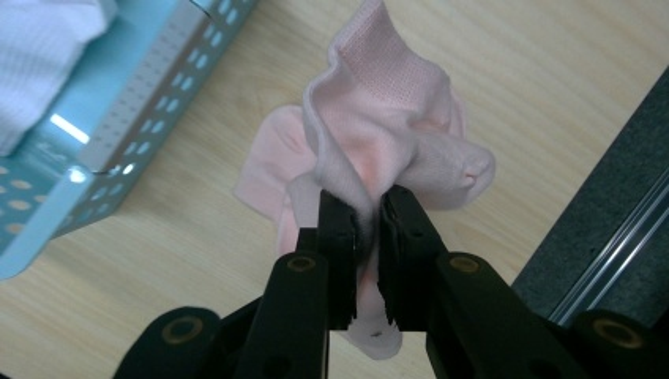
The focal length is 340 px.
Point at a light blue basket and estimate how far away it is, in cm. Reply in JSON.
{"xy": [73, 169], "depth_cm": 13.8}
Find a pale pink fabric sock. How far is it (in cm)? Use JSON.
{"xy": [374, 138], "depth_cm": 11.0}
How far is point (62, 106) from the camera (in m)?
0.210
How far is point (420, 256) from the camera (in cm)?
7.5
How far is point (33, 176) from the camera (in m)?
0.209
